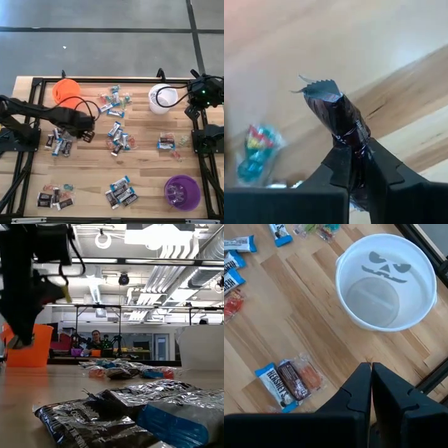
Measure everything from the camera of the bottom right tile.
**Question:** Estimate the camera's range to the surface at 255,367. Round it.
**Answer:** 38 cm

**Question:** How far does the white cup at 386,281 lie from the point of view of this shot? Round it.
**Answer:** 40 cm

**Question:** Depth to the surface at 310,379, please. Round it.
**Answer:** 38 cm

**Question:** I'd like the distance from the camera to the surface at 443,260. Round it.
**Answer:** 39 cm

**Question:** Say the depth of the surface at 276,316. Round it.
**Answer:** 40 cm

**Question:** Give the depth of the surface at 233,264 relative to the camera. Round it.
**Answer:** 39 cm

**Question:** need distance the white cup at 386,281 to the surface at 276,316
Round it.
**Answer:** 23 cm

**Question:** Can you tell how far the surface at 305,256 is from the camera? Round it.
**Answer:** 41 cm

